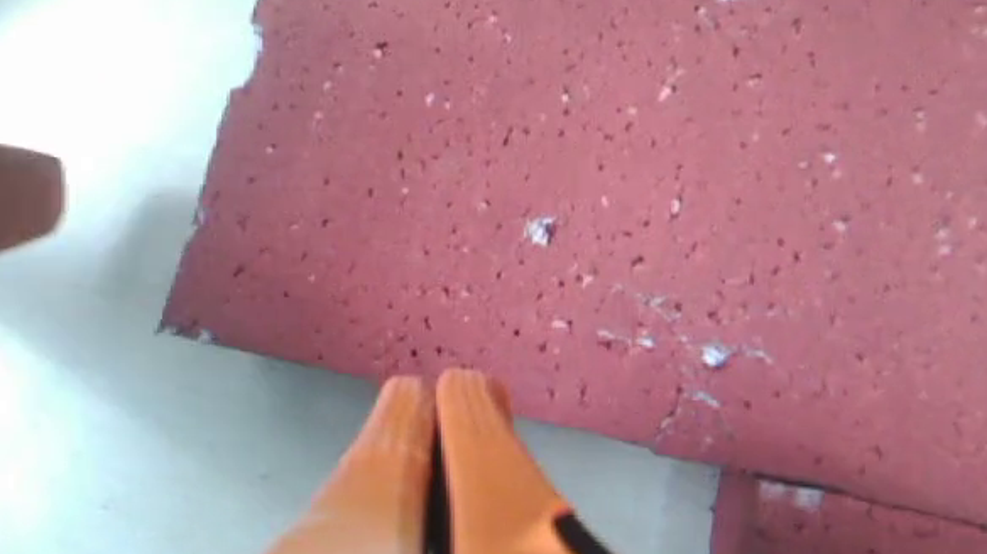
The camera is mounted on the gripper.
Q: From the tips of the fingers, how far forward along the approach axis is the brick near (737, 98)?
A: 7.3 cm
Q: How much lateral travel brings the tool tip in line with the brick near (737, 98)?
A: 6.4 cm right
